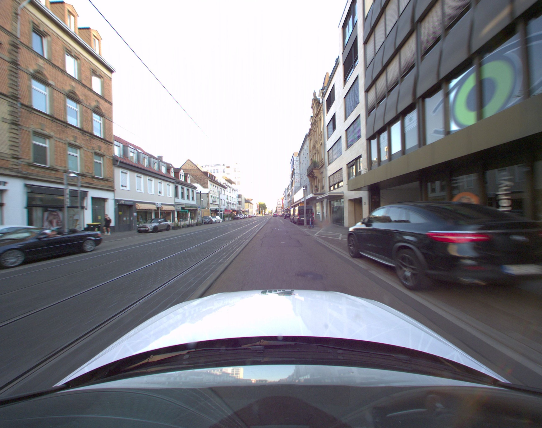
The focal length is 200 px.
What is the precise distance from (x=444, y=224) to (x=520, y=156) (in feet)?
15.9

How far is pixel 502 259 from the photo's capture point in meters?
3.01

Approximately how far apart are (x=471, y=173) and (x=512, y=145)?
2306 mm

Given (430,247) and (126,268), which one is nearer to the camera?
(430,247)

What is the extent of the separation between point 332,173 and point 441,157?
17.4 m

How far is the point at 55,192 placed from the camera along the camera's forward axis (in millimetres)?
14868

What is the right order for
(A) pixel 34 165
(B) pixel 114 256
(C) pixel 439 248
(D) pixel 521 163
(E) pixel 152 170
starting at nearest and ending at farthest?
(C) pixel 439 248
(D) pixel 521 163
(B) pixel 114 256
(A) pixel 34 165
(E) pixel 152 170

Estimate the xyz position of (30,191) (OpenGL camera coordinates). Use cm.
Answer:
(-1631, 137, -1356)

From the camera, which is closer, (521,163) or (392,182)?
(521,163)

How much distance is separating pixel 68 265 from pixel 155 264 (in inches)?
113

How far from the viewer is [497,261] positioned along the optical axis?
3007mm

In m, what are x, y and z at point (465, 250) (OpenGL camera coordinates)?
(2.92, -0.56, -3.10)

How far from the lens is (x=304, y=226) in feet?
74.3

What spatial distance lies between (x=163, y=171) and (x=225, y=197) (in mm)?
35579

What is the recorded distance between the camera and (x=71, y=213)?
17468mm

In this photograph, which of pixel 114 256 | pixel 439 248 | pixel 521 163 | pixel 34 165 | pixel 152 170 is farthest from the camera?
pixel 152 170

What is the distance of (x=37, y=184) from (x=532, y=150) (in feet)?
81.4

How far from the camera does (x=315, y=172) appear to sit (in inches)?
1171

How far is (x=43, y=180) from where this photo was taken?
14134 mm

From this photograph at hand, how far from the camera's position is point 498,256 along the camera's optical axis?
3047 mm

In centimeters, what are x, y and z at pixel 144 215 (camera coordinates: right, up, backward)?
(-1832, -40, -2850)

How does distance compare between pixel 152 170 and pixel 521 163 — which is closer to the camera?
pixel 521 163

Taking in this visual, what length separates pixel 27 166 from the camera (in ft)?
44.0
